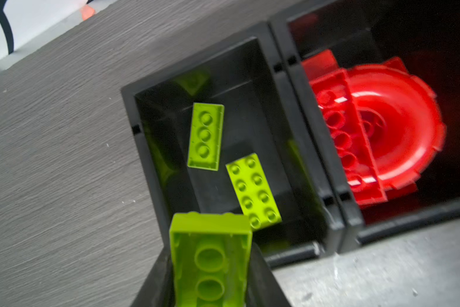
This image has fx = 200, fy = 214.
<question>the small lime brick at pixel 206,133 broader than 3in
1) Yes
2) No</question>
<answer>2)</answer>
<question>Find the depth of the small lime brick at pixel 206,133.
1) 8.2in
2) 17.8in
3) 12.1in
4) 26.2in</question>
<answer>1)</answer>
